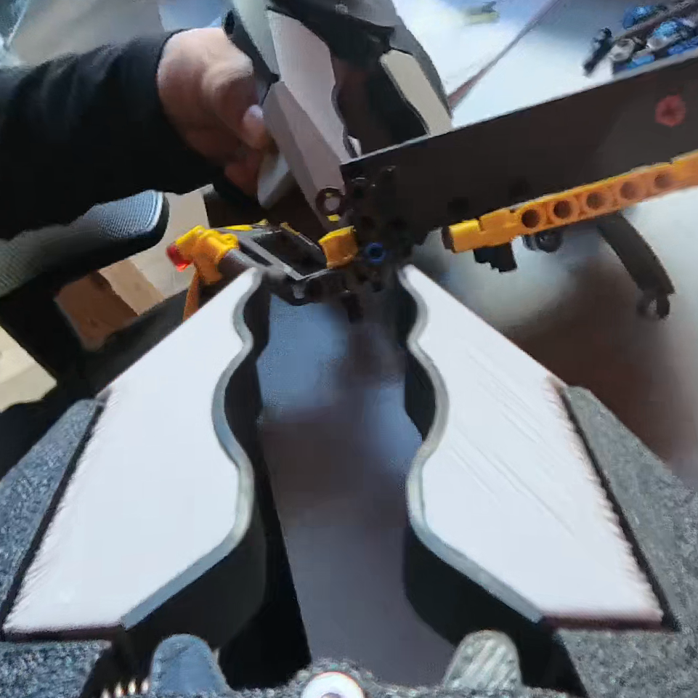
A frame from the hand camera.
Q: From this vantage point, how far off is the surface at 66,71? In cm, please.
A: Around 31.5 cm
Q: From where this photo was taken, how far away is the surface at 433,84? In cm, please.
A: Around 26.1 cm
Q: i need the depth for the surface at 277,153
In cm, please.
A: Around 23.6 cm
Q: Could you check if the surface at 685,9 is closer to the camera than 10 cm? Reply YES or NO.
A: NO
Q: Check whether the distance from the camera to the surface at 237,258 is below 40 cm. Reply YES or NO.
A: YES
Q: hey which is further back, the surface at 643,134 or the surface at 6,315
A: The surface at 6,315
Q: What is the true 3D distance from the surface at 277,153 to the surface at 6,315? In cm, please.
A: Around 37.0 cm
